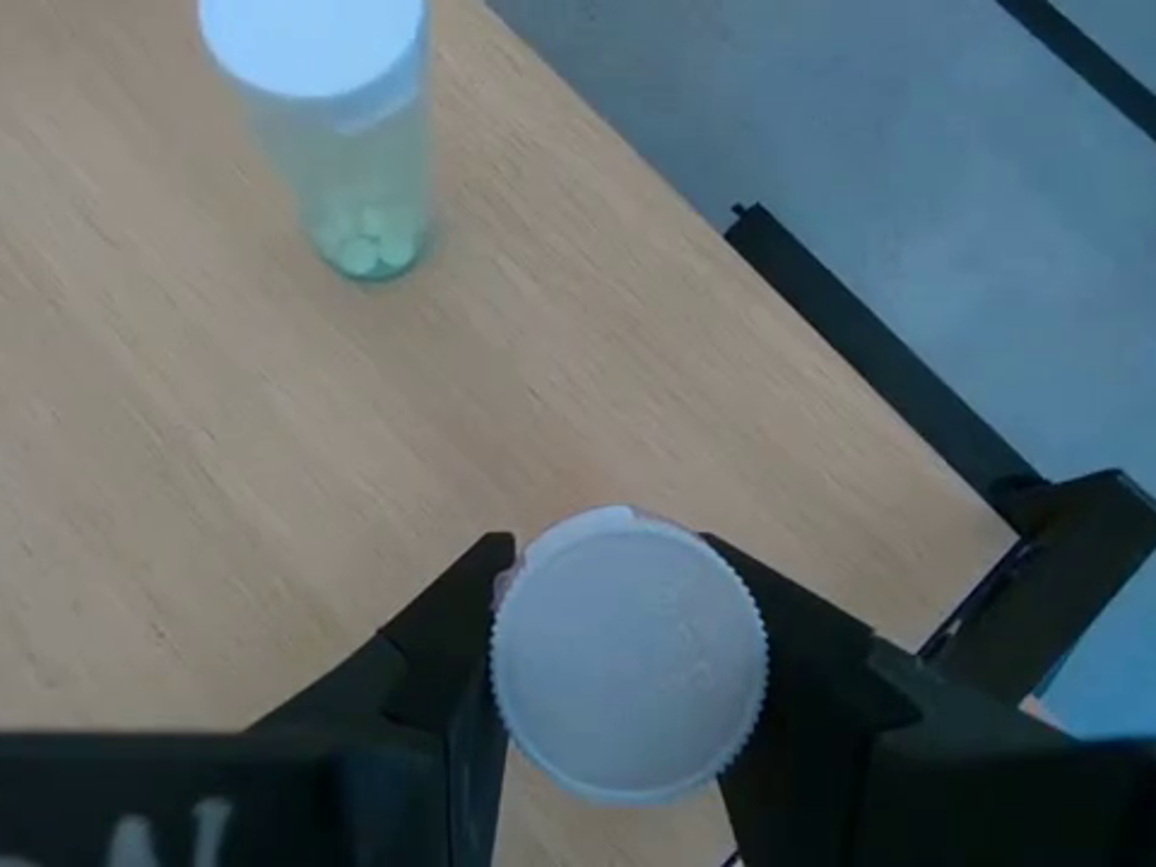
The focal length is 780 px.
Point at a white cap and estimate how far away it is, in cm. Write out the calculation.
Location: (627, 639)
Opposite edges: (566, 785), (692, 533)
Size in the image = sqrt((692 - 566)^2 + (785 - 533)^2) = 282 px
Real size: about 2.8 cm
Distance from the camera = focal length * real size / size in the image = 780 * 2.8 / 282 = 7.7 cm
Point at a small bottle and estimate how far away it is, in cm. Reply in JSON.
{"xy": [321, 59], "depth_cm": 8.7}
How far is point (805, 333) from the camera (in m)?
0.151
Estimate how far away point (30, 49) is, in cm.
15.1
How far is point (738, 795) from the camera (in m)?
0.083
